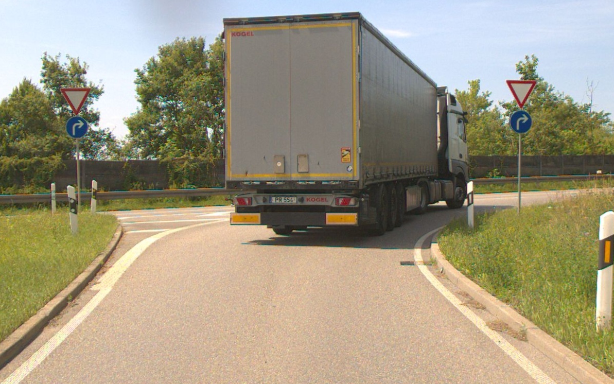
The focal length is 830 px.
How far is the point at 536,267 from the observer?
10143 mm

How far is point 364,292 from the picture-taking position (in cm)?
960

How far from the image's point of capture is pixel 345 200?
14609mm

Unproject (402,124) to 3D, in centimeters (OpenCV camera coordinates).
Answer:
(228, -153, 1968)

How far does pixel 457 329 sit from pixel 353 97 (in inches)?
286

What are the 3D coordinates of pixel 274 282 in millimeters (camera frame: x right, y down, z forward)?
(-412, 1078, 10434)

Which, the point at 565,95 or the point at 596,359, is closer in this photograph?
the point at 596,359

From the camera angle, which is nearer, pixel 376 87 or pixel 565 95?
pixel 376 87

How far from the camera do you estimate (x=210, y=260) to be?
500 inches

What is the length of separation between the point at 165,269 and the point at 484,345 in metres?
5.79

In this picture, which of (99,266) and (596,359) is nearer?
(596,359)

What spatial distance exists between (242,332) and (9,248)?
6632 millimetres

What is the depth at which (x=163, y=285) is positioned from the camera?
10.3 m

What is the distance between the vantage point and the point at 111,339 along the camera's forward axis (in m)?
7.29

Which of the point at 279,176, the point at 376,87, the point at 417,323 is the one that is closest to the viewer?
the point at 417,323

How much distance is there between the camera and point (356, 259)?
13012 millimetres

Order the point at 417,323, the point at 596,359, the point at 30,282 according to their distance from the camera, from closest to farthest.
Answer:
the point at 596,359 < the point at 417,323 < the point at 30,282

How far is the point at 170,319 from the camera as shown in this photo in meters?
8.16

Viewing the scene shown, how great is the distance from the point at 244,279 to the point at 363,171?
14.3 ft

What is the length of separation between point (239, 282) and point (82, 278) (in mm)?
1915

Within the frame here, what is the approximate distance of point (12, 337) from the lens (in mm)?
6809

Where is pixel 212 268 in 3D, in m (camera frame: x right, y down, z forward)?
(-1.31, 1.02, 11.71)

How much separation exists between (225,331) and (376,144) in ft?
28.9
